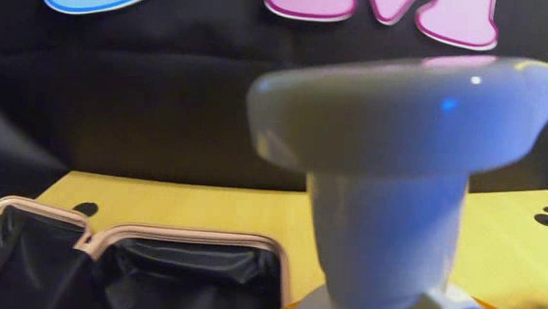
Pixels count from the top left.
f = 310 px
Which is at a greater distance from the camera, point <198, 182> or point <444, 42>? Answer: Point <198, 182>.
So how far away from us is point <174, 117> in this picture? Answer: 461 millimeters.
Depth to point <501, 241>, please. Answer: 386 millimeters.
depth check: point <188, 73> vs point <168, 150>, which is farther Answer: Point <168, 150>.
How much distance separates the camera from point <487, 52>? Answer: 389 millimeters.
Say how far point <188, 73> is from point <174, 117>. Answer: 82 millimeters.
How far is point <501, 241> away from point <198, 182>? Answer: 532 millimeters.
